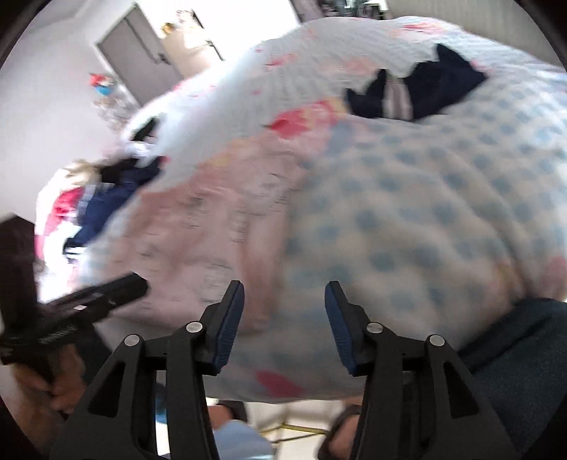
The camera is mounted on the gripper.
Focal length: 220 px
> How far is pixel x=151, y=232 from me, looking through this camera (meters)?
0.233 meters
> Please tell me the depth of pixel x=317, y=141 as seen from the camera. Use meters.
0.227 meters
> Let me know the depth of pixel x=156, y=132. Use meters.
0.700 meters
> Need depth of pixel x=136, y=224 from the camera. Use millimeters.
249 millimeters
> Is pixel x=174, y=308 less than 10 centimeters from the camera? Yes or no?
No
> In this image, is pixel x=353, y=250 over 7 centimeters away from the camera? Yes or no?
Yes
